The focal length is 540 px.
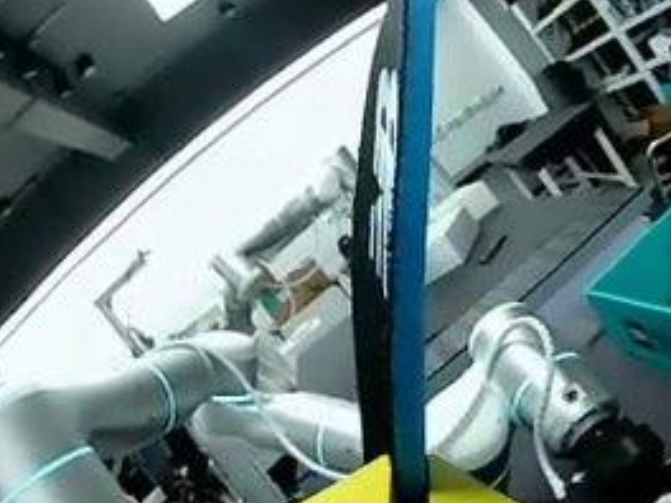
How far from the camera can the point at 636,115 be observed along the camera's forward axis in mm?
4044

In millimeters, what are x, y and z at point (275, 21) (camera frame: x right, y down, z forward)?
(-632, -2219, 4839)

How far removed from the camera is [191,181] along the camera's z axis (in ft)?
16.224

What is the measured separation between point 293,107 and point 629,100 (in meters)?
3.150

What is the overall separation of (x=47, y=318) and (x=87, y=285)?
0.609 m

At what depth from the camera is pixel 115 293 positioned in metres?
2.162

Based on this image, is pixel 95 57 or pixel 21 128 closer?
pixel 21 128

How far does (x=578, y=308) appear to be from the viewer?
105.8 centimetres

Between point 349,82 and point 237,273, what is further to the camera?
point 349,82

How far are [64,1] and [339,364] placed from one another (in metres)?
2.819

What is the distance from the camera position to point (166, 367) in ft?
2.105

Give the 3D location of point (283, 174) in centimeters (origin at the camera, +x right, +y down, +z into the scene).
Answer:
(-49.5, -72.1, 495.6)

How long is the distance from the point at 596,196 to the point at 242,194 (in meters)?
3.788

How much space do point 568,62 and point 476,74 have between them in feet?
2.980

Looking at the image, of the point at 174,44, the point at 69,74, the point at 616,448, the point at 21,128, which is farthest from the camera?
the point at 174,44

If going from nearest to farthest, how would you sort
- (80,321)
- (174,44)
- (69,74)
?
(69,74) → (174,44) → (80,321)

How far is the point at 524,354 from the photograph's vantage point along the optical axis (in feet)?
1.842

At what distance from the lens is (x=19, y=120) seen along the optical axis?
2.955 metres

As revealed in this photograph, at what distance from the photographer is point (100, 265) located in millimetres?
4917

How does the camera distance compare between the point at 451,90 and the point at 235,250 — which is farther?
the point at 451,90

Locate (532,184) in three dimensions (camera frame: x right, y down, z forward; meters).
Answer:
(1.594, -0.559, 4.121)

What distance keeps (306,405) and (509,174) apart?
3930 millimetres

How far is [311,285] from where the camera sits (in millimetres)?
4773
